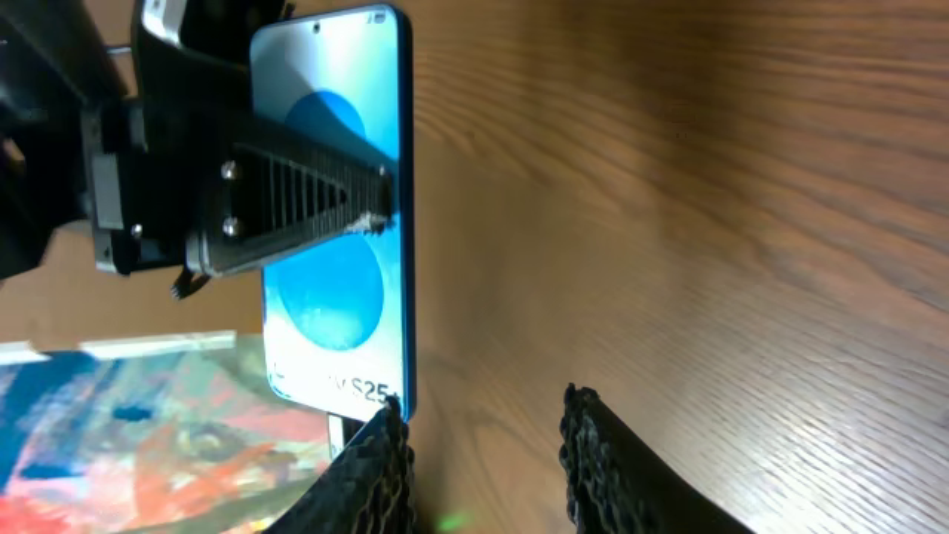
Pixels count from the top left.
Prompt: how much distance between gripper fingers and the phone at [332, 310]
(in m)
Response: About 0.115 m

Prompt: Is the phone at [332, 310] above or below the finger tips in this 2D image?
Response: Above

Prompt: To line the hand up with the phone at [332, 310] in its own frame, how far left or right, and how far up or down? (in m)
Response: Left by 0.056 m, then down by 0.026 m

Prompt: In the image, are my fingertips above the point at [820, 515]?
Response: Yes

